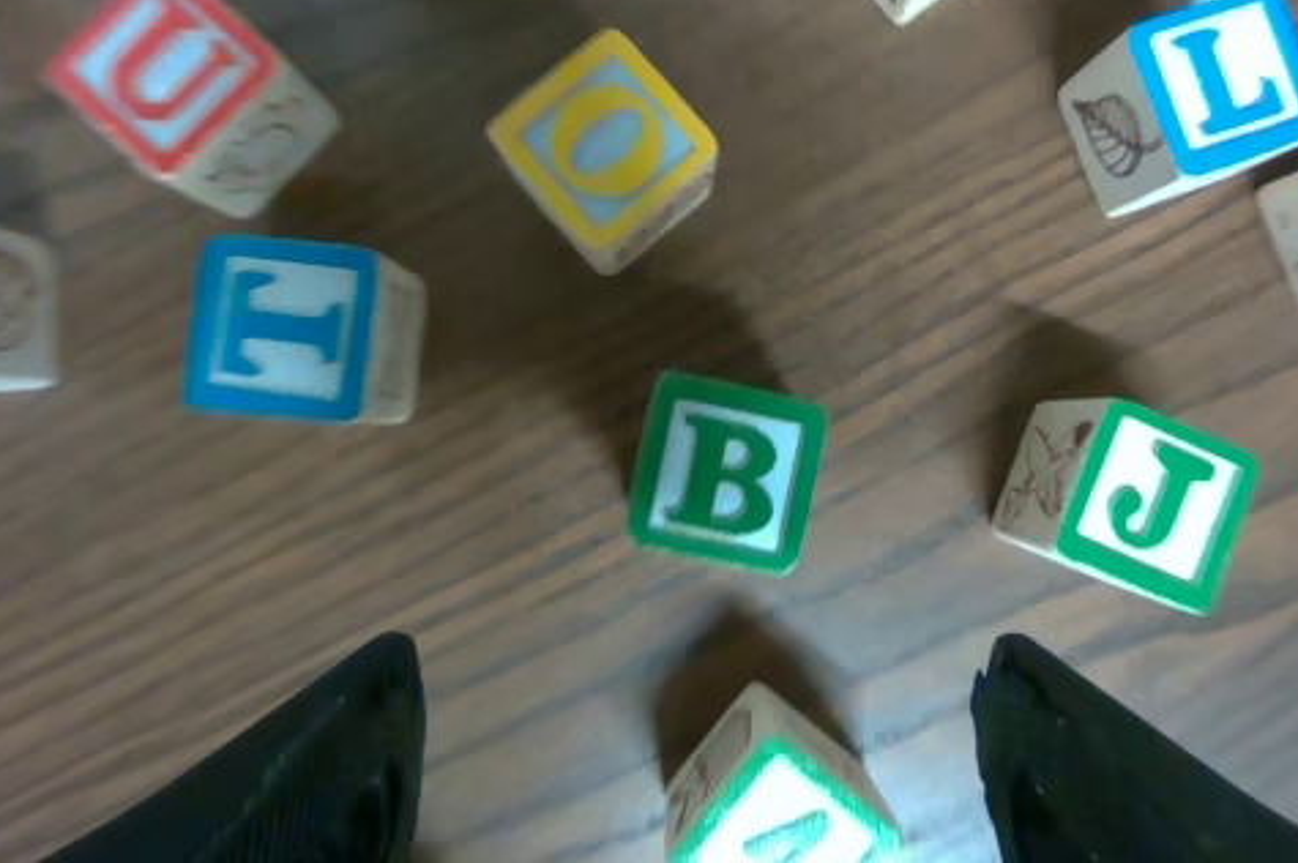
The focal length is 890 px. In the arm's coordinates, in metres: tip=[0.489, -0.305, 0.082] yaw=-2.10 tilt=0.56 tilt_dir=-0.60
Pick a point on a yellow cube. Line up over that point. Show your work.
Yellow cube: pixel (605, 140)
Spot straight below the gripper: (667, 581)
Offset right in the image ≈ -0.013 m
Offset up in the image ≈ 0.079 m
Image right, in the arm's axes = (cos(yaw), sin(yaw)) = (cos(-2.10), sin(-2.10)) = (-0.505, -0.863)
Image up, in the arm's axes = (-sin(yaw), cos(yaw)) = (0.863, -0.505)
Move = offset right × image right + offset up × image up = -0.013 × (-0.505, -0.863) + 0.079 × (0.863, -0.505) = (0.075, -0.029) m
Target = tip + move = (0.489, -0.305) + (0.075, -0.029) = (0.564, -0.334) m
Length of the move = √(0.075² + (-0.029)²) = 0.080 m
Lined up to begin with (within 0.02 m)? 0.080 ≥ 0.02, so no
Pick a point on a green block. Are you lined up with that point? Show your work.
Green block: pixel (730, 451)
Spot straight below the gripper: (667, 581)
Offset right in the image ≈ 0.010 m
Offset up in the image ≈ 0.025 m
Image right, in the arm's axes = (cos(yaw), sin(yaw)) = (cos(-2.10), sin(-2.10)) = (-0.505, -0.863)
Image up, in the arm's axes = (-sin(yaw), cos(yaw)) = (0.863, -0.505)
Move = offset right × image right + offset up × image up = 0.010 × (-0.505, -0.863) + 0.025 × (0.863, -0.505) = (0.017, -0.021) m
Target = tip + move = (0.489, -0.305) + (0.017, -0.021) = (0.506, -0.326) m
Length of the move = √(0.017² + (-0.021)²) = 0.027 m
Lined up (within 0.02 m)? 0.027 ≥ 0.02, so no
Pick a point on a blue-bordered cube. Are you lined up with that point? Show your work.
Blue-bordered cube: pixel (1192, 102)
Spot straight below the gripper: (667, 581)
Offset right in the image ≈ 0.094 m
Offset up in the image ≈ 0.090 m
Image right, in the arm's axes = (cos(yaw), sin(yaw)) = (cos(-2.10), sin(-2.10)) = (-0.505, -0.863)
Image up, in the arm's axes = (-sin(yaw), cos(yaw)) = (0.863, -0.505)
Move = offset right × image right + offset up × image up = 0.094 × (-0.505, -0.863) + 0.090 × (0.863, -0.505) = (0.030, -0.127) m
Target = tip + move = (0.489, -0.305) + (0.030, -0.127) = (0.519, -0.432) m
Length of the move = √(0.030² + (-0.127)²) = 0.130 m
Lined up (within 0.02 m)? 0.130 ≥ 0.02, so no
